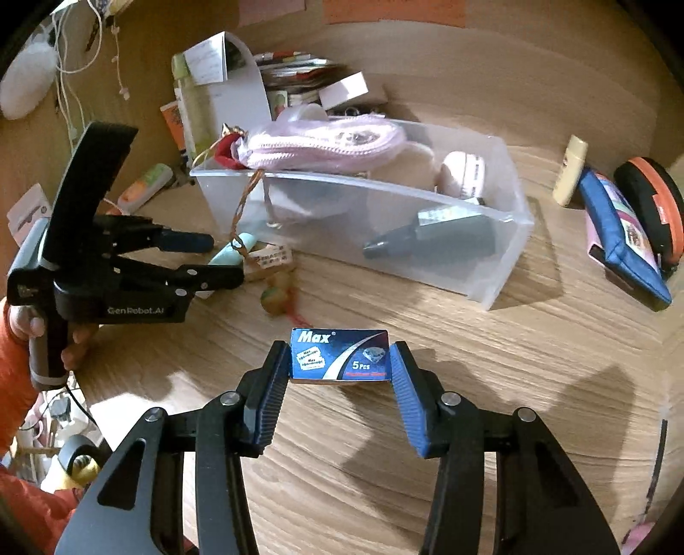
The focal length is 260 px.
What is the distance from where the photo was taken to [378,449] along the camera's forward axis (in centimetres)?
11.6

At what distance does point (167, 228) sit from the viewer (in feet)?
0.616

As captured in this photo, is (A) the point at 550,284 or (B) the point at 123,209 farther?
(B) the point at 123,209

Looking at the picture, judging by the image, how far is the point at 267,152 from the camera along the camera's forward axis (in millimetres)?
150

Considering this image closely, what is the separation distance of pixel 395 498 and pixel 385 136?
0.635 ft

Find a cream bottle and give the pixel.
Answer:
[571, 170]

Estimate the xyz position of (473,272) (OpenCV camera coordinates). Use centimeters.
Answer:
(8.5, -0.7, 15.2)

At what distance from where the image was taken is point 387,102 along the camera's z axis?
12.75 inches

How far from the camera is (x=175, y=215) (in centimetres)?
28.7

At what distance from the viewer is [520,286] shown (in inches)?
6.93

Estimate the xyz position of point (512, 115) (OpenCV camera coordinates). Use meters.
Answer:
(0.238, -0.230, 0.247)

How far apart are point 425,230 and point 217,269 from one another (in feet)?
0.464

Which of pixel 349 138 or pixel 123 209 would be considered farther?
pixel 123 209

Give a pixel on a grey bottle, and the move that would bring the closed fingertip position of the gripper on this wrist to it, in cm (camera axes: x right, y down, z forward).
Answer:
[432,239], offset (5.5, -6.3, 1.9)

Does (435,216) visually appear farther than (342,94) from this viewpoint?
No

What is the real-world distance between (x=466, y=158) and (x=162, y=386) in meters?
0.291

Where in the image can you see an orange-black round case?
(653, 209)

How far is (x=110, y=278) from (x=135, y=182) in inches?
13.98

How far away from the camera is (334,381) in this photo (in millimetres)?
114

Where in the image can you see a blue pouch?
[624,243]

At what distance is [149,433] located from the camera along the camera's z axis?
5.3 cm
